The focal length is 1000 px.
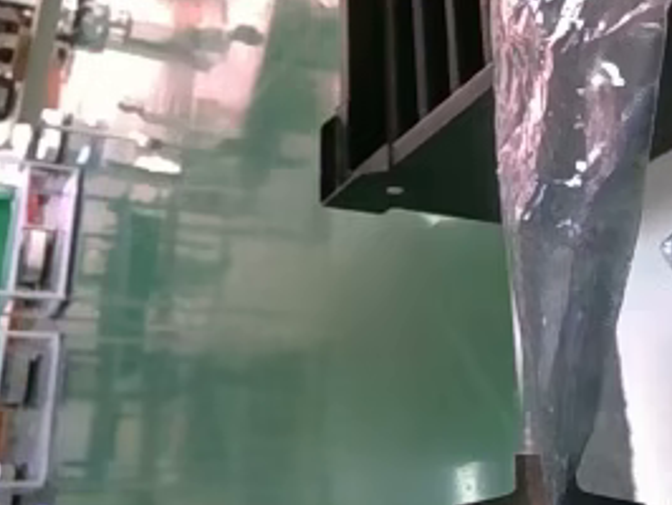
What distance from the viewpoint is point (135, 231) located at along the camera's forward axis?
19.989 feet

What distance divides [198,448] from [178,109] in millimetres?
1953

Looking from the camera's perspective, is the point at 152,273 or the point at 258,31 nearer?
the point at 258,31

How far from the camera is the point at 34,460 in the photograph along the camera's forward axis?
6615 millimetres

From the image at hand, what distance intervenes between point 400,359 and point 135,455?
9.139 ft

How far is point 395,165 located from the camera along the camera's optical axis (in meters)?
0.588

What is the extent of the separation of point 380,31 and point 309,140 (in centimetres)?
316.6

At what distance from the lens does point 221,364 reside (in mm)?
4415

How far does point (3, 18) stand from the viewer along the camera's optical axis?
4.836 meters

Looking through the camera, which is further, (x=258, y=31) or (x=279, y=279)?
(x=258, y=31)

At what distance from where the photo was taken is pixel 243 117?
15.136 ft

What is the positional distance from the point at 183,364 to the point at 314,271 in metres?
1.482

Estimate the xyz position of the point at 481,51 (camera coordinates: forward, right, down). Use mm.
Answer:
(583, 86, -120)

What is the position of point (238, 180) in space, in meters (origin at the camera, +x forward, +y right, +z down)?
(4.521, -0.419, -0.326)

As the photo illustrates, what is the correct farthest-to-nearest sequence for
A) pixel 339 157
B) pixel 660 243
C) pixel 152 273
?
1. pixel 152 273
2. pixel 339 157
3. pixel 660 243

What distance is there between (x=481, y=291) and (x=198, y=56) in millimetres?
3205

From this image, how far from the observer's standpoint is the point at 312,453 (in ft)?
11.298

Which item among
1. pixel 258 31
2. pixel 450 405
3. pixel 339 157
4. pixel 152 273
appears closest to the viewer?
pixel 339 157

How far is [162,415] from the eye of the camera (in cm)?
507.9

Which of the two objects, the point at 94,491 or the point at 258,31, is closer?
the point at 258,31

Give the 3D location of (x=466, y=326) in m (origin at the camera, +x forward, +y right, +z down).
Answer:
(2.637, 0.345, 0.194)

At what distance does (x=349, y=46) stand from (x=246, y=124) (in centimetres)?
392.3

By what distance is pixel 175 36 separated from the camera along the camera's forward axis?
18.990ft
